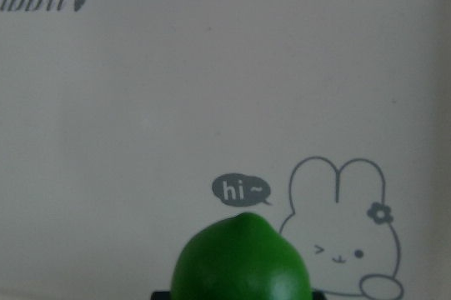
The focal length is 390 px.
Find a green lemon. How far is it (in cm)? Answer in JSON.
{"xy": [237, 260], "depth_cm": 11.5}
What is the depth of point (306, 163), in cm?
18.2
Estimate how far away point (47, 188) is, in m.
0.211
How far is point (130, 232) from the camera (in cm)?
20.0
